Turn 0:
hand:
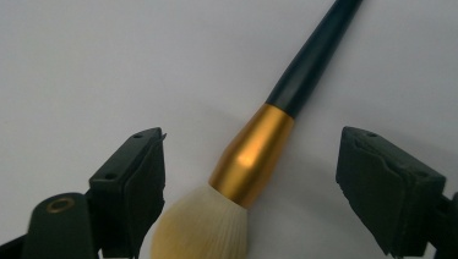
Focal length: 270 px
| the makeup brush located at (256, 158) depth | 12.7cm |
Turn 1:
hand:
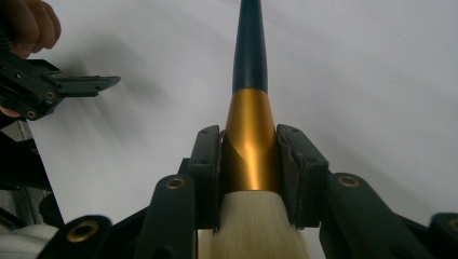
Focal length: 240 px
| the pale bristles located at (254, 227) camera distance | 7.2cm |
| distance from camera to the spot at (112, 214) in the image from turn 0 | 6.6cm |
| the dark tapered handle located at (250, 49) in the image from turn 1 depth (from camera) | 10.8cm |
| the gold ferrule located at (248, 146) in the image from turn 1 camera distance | 9.1cm |
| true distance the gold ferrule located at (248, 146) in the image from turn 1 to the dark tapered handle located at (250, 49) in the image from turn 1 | 4.7cm |
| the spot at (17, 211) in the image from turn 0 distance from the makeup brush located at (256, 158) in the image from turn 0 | 16.9cm |
